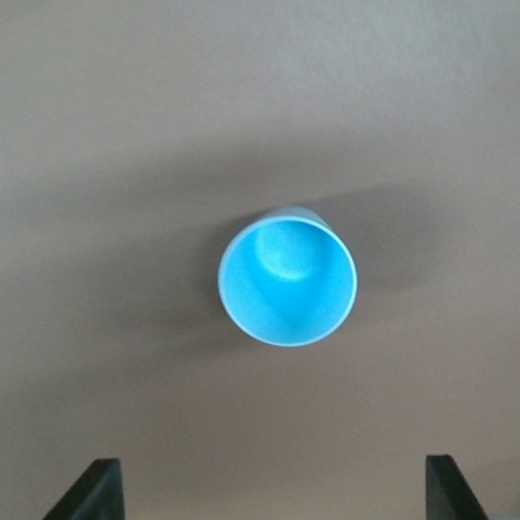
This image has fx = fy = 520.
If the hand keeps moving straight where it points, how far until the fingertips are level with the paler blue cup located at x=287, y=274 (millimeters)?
Something like 206 mm.

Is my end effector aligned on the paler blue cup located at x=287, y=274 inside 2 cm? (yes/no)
no

